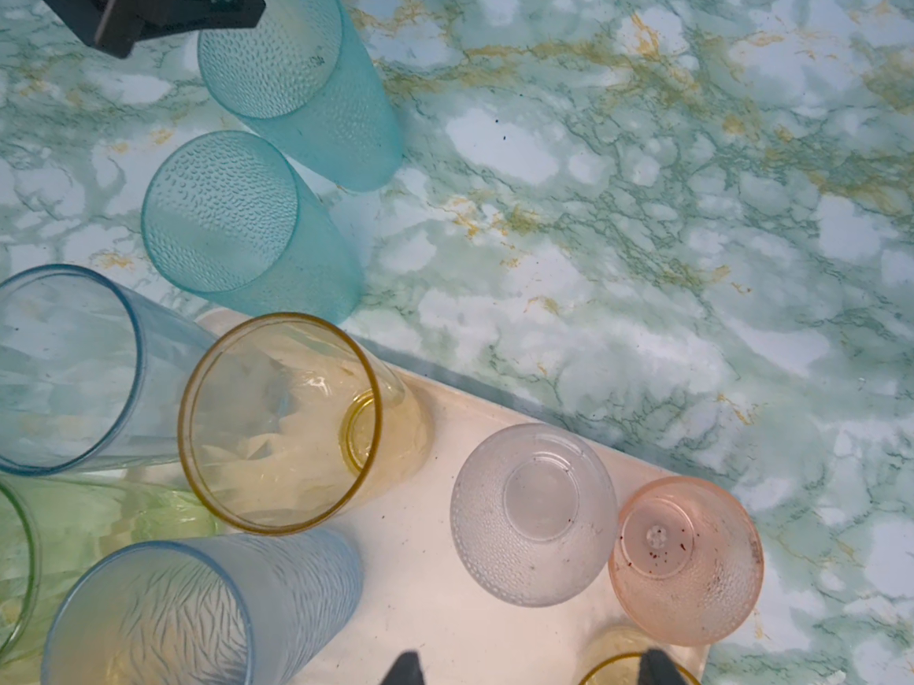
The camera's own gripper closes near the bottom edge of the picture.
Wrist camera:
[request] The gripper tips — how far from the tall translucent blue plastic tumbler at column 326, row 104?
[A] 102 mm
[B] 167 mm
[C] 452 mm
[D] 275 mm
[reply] [D] 275 mm
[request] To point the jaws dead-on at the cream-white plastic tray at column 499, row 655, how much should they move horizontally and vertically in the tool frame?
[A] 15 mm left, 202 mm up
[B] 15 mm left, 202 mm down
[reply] [B] 15 mm left, 202 mm down
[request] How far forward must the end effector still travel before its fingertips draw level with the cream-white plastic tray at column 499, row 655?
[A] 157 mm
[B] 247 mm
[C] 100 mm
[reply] [A] 157 mm
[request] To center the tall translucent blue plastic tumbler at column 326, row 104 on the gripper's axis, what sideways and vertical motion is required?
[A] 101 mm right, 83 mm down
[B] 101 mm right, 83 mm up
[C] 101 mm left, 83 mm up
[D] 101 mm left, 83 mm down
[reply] [C] 101 mm left, 83 mm up
